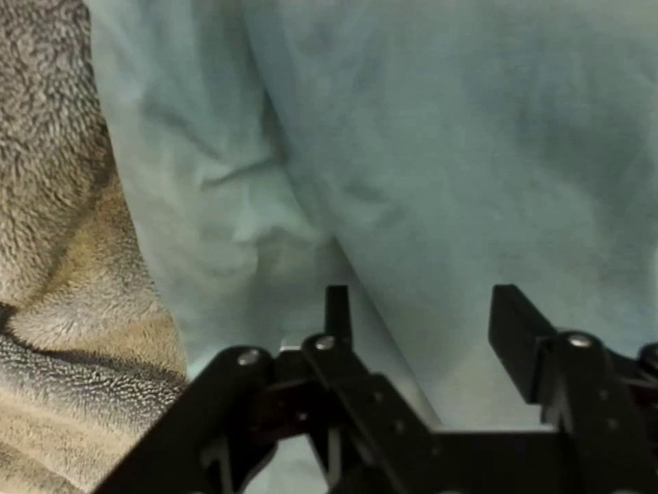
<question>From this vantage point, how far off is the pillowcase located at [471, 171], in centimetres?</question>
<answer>About 16.8 cm from the camera.</answer>
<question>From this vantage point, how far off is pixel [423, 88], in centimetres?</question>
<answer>About 15.4 cm from the camera.</answer>
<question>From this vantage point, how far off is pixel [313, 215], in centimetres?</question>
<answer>About 17.8 cm from the camera.</answer>
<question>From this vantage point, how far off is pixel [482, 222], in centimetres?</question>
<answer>About 17.8 cm from the camera.</answer>
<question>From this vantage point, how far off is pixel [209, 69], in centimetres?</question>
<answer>About 14.4 cm from the camera.</answer>
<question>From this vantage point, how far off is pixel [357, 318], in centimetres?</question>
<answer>About 20.5 cm from the camera.</answer>
